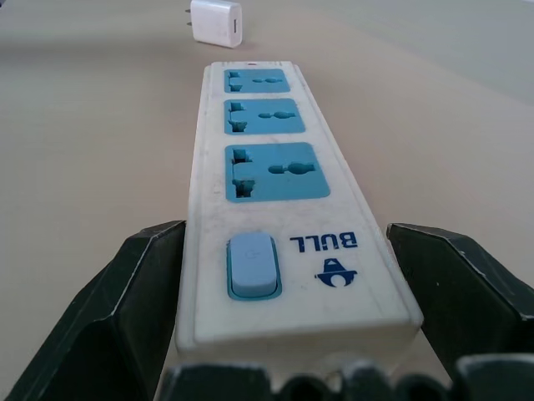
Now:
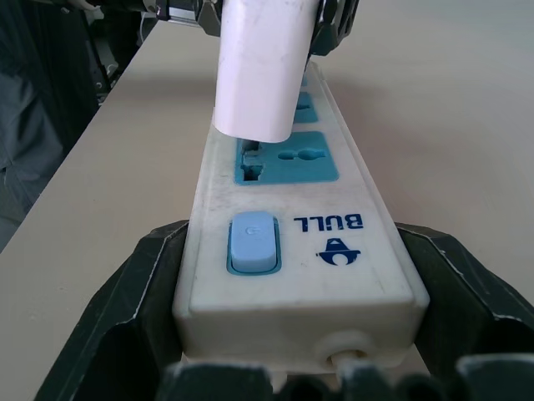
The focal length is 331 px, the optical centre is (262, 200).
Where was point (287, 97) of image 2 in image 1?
moved
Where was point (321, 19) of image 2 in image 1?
out of view
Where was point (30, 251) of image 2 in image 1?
out of view
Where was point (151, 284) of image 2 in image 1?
on the gripper
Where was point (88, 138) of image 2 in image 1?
out of view
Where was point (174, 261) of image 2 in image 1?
on the gripper
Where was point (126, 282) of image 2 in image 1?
on the gripper
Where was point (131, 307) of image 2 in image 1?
on the gripper
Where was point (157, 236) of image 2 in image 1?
on the gripper
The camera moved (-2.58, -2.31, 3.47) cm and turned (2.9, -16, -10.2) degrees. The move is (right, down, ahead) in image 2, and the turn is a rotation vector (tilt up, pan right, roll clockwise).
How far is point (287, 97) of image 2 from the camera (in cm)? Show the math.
Match in image 1: it moved, so can't triangulate
Depth by eye ≈ 7.8 cm
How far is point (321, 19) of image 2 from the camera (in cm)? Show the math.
Match in image 1: out of view, so can't triangulate
Depth by eye ≈ 7.5 cm
